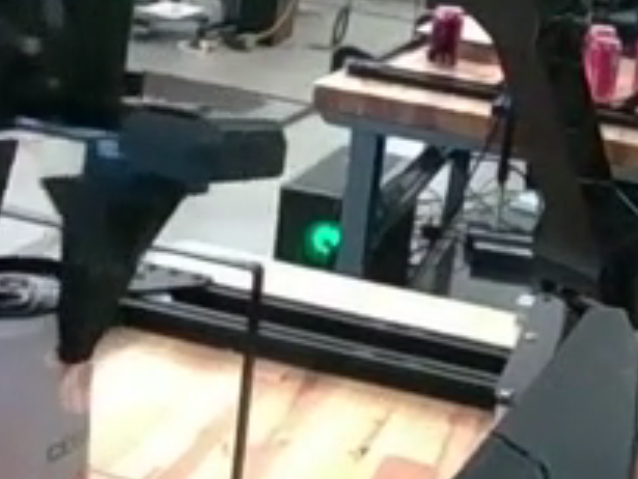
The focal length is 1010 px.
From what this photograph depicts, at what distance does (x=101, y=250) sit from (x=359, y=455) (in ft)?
1.165

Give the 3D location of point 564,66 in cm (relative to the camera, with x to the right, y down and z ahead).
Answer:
(14.1, -10.0, 56.3)

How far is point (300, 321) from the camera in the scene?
852 millimetres

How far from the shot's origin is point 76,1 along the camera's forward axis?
37.2 cm

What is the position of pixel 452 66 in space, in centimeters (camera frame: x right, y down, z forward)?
(27.1, -34.8, 201.3)

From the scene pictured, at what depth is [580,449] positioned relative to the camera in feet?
0.229

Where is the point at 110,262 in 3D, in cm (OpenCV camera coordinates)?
(-7.2, 0.8, 38.8)

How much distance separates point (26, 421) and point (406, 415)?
396 millimetres

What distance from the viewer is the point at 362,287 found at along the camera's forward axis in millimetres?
941

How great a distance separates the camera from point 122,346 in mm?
822

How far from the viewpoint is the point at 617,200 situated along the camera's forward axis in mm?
636

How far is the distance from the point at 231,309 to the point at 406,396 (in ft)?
0.569

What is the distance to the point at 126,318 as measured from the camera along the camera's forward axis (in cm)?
85.1

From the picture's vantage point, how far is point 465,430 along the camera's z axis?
733 mm

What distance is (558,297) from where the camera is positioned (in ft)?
2.785
